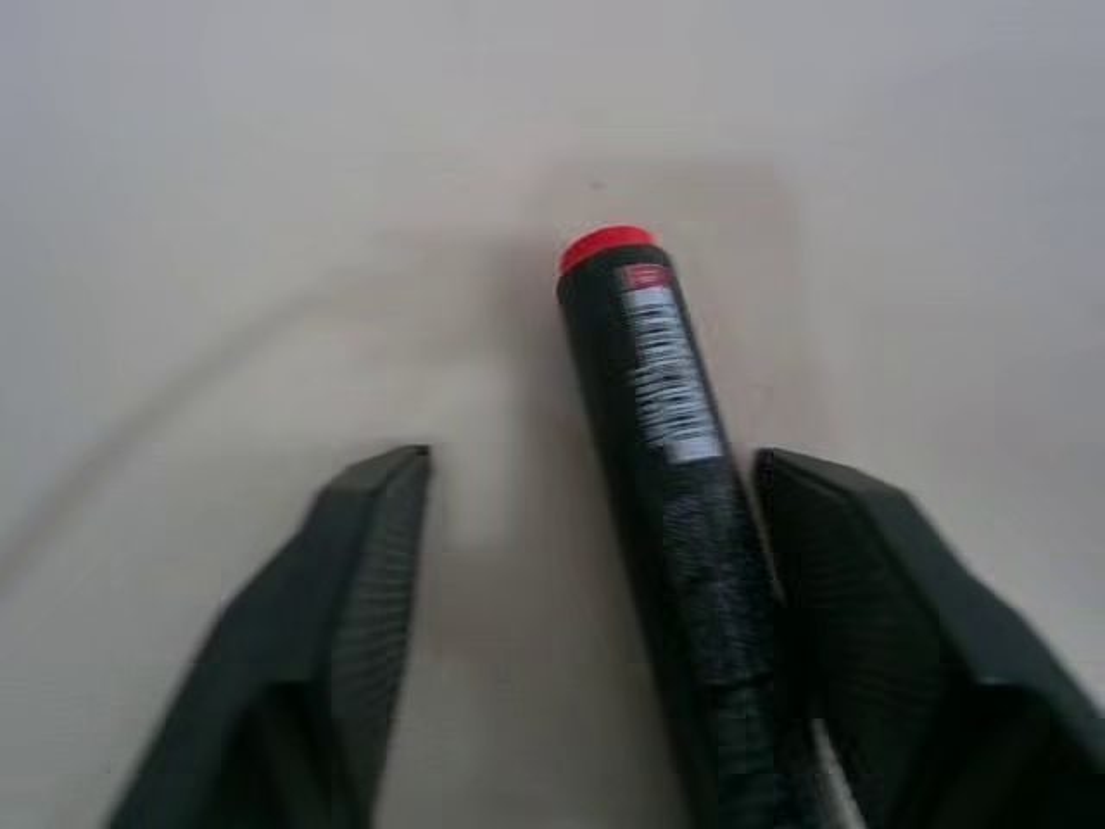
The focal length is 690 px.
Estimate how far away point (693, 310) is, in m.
0.11
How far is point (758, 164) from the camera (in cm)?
12.0
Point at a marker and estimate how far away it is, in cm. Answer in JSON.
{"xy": [667, 467], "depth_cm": 8.7}
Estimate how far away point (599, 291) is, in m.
0.10
